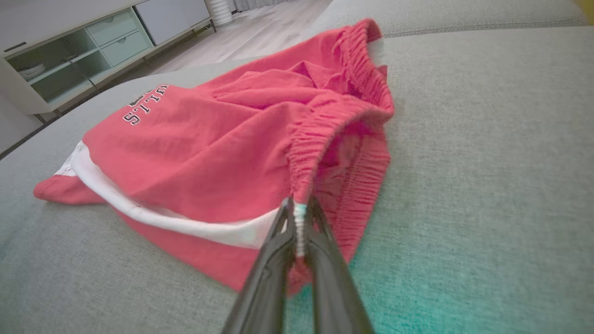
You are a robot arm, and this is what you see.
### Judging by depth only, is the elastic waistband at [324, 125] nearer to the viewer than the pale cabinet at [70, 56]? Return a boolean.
True

